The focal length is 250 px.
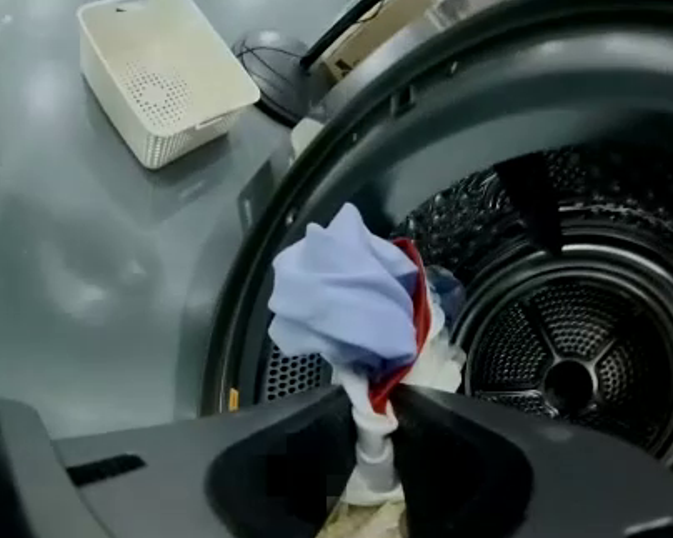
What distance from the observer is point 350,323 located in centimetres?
9.3

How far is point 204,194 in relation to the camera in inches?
19.07

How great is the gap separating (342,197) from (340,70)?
0.990 metres

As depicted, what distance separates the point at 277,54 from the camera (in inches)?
24.40

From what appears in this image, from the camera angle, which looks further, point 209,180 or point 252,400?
point 209,180

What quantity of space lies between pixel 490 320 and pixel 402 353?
0.455 m

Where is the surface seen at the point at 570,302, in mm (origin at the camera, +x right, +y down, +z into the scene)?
(421, 65, 338)

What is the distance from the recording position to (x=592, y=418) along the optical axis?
0.263m

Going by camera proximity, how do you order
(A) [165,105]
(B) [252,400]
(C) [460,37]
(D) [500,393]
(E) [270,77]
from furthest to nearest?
(E) [270,77] → (D) [500,393] → (A) [165,105] → (B) [252,400] → (C) [460,37]

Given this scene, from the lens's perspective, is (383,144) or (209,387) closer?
(383,144)

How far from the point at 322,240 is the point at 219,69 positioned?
1.830ft

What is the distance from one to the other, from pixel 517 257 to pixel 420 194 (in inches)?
14.83

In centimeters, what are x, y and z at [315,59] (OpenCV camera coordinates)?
(-8.5, -63.3, 63.7)

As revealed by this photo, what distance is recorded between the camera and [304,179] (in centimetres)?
17.9

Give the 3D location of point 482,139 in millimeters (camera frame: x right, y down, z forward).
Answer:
(66, -61, 97)

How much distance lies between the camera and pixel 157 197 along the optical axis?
1.402 ft

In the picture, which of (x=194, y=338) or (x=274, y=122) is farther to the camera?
(x=274, y=122)

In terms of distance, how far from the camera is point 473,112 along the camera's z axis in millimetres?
89

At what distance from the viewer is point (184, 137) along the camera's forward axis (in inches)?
15.78

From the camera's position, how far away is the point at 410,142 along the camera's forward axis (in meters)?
0.114

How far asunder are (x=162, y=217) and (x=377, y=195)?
0.451m

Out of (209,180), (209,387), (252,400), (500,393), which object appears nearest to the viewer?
(252,400)

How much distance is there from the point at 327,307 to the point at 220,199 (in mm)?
500
